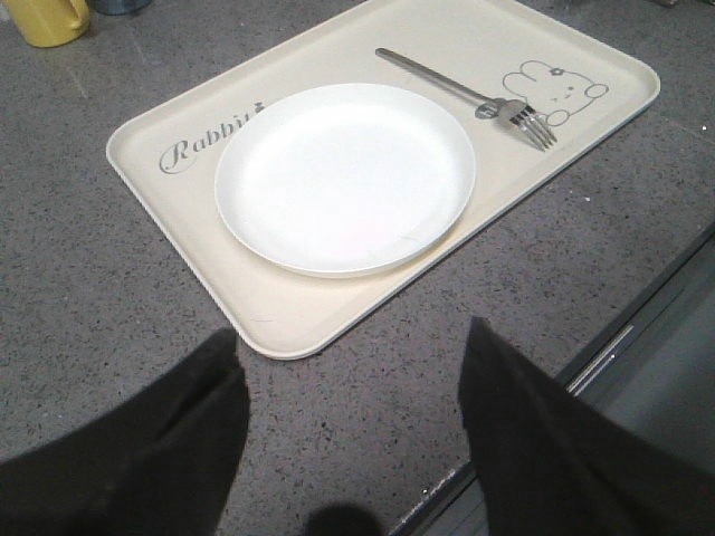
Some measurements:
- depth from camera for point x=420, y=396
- Roughly 30.2 centimetres
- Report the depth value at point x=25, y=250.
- Roughly 39.1 centimetres
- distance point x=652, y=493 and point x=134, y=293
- Roughly 34.6 centimetres
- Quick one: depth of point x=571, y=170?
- Roughly 39.3 centimetres
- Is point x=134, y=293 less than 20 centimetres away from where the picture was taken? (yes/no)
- No
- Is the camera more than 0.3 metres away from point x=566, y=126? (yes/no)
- Yes
